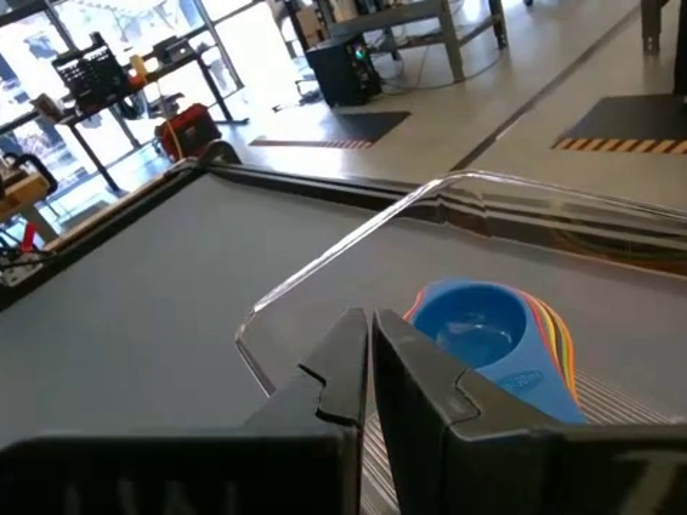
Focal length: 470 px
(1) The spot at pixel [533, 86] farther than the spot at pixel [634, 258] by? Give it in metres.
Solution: Around 2.17 meters deeper.
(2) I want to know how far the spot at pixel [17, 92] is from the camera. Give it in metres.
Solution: Maybe 3.23 meters.
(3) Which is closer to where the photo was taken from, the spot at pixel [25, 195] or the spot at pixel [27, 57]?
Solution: That's the spot at pixel [25, 195].
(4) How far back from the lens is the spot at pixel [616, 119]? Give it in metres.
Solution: Roughly 1.95 meters.
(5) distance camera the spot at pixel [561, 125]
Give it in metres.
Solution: I'd say 2.07 meters.
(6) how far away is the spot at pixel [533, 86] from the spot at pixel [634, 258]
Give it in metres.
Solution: roughly 2.49 meters
